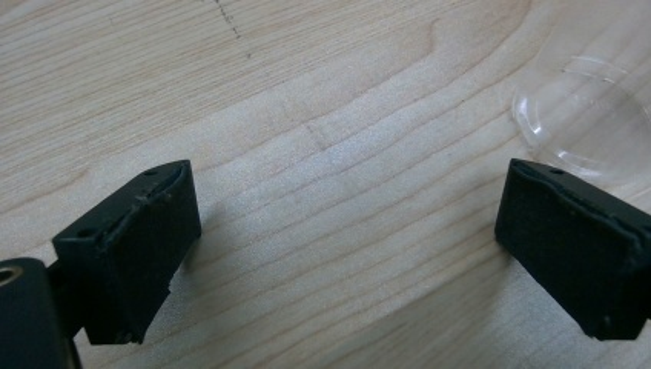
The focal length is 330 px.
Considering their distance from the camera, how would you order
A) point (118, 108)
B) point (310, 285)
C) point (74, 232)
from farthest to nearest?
point (118, 108) → point (310, 285) → point (74, 232)

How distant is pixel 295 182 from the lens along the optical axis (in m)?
0.10

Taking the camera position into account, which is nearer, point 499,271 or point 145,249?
point 145,249

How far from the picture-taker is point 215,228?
0.10 metres

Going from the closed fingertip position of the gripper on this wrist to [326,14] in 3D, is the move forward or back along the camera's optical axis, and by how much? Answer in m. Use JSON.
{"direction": "forward", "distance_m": 0.020}

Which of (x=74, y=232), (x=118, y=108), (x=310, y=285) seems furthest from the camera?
(x=118, y=108)

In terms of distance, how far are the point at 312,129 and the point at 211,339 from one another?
0.225 feet

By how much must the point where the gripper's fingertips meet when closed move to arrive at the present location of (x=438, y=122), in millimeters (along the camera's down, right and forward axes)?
(-28, 28, 1)

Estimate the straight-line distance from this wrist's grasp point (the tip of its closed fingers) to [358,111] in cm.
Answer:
3.2

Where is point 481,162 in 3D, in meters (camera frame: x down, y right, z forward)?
(-0.007, 0.051, 0.107)

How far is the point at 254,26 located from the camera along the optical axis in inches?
5.09

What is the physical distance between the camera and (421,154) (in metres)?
0.11

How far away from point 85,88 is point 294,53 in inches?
2.97

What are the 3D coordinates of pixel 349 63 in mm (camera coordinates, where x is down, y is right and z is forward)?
(-44, 9, 123)

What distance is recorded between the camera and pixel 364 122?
11.3 centimetres

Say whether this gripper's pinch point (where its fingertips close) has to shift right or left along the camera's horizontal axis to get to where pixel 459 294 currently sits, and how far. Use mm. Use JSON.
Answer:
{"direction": "right", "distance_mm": 27}

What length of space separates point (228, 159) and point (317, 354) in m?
0.06

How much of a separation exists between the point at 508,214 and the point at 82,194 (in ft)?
0.40

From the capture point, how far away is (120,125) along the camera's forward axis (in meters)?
0.11

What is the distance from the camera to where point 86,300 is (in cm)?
5.9

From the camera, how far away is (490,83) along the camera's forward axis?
0.12 meters

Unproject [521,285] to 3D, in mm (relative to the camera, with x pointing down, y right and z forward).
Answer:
(28, 55, 92)

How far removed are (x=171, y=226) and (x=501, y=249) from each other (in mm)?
90

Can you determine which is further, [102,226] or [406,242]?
[406,242]

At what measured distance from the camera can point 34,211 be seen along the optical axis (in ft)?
0.33

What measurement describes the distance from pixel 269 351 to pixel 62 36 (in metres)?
0.14

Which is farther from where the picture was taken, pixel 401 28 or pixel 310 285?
pixel 401 28
